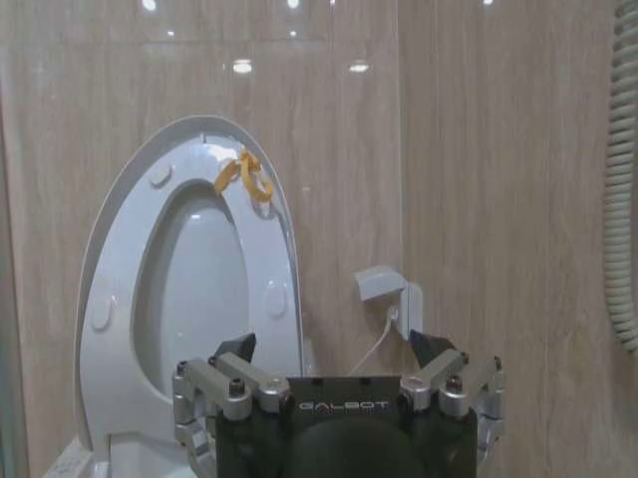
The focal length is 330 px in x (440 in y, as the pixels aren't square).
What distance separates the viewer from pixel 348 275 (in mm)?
918

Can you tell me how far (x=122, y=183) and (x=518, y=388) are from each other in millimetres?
696

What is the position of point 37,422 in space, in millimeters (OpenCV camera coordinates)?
(-780, 370, 874)

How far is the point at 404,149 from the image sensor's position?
2.888 ft

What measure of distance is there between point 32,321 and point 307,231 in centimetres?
77.7

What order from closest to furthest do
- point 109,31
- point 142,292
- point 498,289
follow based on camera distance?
point 498,289, point 142,292, point 109,31

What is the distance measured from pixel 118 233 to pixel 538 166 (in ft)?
2.17

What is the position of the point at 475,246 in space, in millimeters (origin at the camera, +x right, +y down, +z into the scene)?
(257, 4, 538)

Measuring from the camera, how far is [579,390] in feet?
1.11

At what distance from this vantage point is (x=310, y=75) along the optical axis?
0.89 meters

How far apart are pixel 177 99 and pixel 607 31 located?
88.2 centimetres

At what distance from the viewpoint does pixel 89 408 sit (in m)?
0.55

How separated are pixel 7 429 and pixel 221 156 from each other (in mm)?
867

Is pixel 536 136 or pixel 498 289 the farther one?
pixel 498 289

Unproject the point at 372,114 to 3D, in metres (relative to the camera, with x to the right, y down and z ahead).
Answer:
(0.141, -0.272, 0.901)

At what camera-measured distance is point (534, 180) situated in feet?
1.31

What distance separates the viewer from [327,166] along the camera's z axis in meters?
0.90

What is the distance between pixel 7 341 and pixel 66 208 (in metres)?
0.31

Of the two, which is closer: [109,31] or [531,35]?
[531,35]

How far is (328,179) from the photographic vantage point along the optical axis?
0.90 metres

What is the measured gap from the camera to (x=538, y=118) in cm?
39.2

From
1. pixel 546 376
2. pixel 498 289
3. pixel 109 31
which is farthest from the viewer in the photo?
pixel 109 31

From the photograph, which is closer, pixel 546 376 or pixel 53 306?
pixel 546 376
